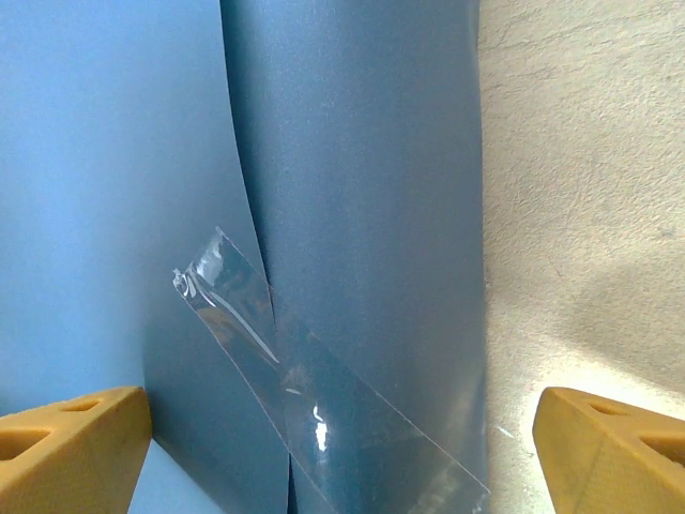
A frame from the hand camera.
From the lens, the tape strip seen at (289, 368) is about 3.1 inches away.
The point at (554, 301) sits 4.3 inches from the camera.
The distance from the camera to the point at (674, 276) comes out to 3.7 inches.
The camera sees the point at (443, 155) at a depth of 3.2 inches.
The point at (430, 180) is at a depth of 3.1 inches.
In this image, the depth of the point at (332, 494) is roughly 3.1 inches.
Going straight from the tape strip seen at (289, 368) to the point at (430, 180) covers 1.7 inches.
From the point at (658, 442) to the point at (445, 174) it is 2.3 inches.
